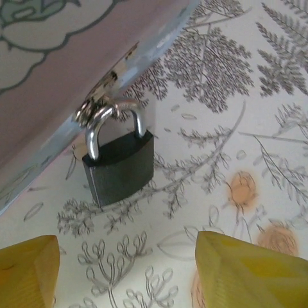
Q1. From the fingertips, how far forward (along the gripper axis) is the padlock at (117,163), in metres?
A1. 0.024

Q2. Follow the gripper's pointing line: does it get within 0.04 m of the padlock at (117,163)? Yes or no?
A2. yes

